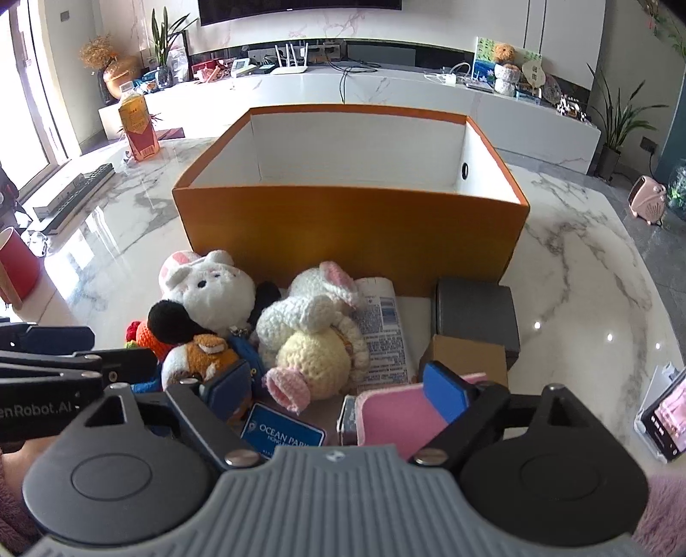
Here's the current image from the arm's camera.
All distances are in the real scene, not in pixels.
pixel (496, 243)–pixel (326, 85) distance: 160.8 cm.
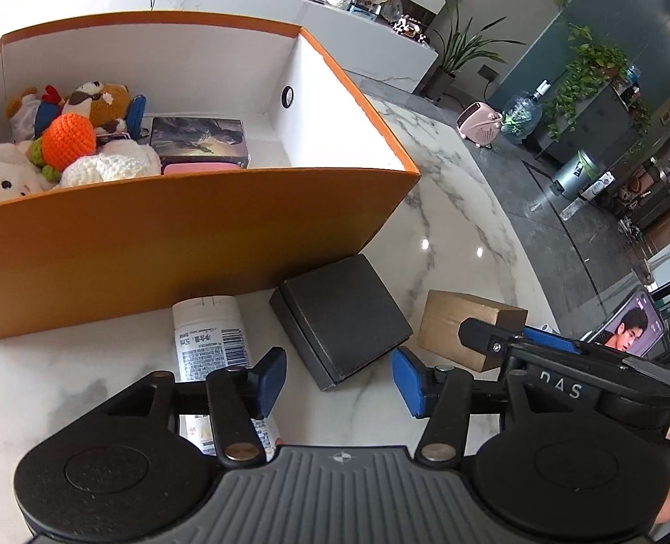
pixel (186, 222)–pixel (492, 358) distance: 17.9 cm.
